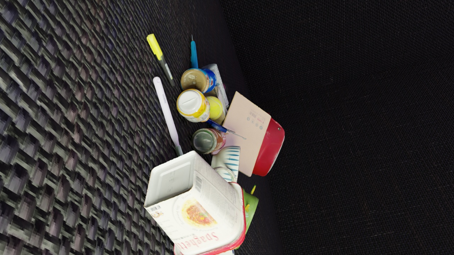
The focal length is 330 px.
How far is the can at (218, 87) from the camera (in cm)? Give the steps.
Edge pixels: (212, 63), (226, 110)
True size ≈ 15.6 cm
Apparent size = sqrt((226 - 212)^2 + (110 - 63)^2) = 49 px
Depth = focal length * true size / apparent size = 330 * 15.6 / 49 = 105.1 cm
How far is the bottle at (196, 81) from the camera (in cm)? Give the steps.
Edge pixels: (180, 80), (216, 80)
True size ≈ 9.3 cm
Apparent size = 216 - 180 = 36 px
Depth = focal length * true size / apparent size = 330 * 9.3 / 36 = 85.3 cm
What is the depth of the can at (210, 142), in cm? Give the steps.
Edge pixels: (191, 140), (225, 140)
True size ≈ 8.1 cm
Apparent size = 225 - 191 = 34 px
Depth = focal length * true size / apparent size = 330 * 8.1 / 34 = 78.6 cm
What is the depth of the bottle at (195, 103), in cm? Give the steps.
Edge pixels: (193, 88), (193, 122)
True size ≈ 7.3 cm
Apparent size = 122 - 88 = 34 px
Depth = focal length * true size / apparent size = 330 * 7.3 / 34 = 70.9 cm
